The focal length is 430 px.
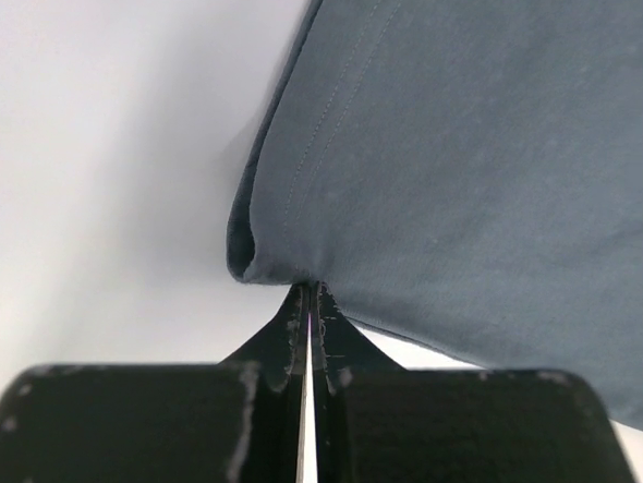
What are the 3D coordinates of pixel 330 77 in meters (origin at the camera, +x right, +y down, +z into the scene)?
(0.003, -0.053, 0.137)

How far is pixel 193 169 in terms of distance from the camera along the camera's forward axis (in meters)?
0.14

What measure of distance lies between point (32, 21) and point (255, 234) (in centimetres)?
9.1

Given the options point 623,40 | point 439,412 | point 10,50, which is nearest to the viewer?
point 439,412

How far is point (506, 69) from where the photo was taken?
0.14m

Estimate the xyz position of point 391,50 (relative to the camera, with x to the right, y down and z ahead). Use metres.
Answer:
(0.023, -0.061, 0.137)

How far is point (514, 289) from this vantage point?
172 millimetres

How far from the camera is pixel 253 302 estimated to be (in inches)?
6.26

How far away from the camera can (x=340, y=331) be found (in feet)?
0.32

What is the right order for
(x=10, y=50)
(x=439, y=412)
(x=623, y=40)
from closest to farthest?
(x=439, y=412)
(x=10, y=50)
(x=623, y=40)

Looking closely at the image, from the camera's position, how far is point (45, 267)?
0.469 ft

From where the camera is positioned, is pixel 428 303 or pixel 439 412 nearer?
pixel 439 412

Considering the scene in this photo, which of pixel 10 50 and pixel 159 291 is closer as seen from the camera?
pixel 10 50

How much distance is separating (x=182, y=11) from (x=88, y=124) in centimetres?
4.6

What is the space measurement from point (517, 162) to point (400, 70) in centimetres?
5.5

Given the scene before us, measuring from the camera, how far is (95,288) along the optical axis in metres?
0.15

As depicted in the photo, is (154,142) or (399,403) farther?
(154,142)

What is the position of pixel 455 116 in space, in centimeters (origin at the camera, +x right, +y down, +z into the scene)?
(4.6, -4.3, 14.6)

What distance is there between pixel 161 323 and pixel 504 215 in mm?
134

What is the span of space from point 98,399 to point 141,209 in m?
0.12

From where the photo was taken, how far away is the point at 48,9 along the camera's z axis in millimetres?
121

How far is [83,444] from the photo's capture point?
1.21 inches

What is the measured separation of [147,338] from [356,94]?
0.377ft
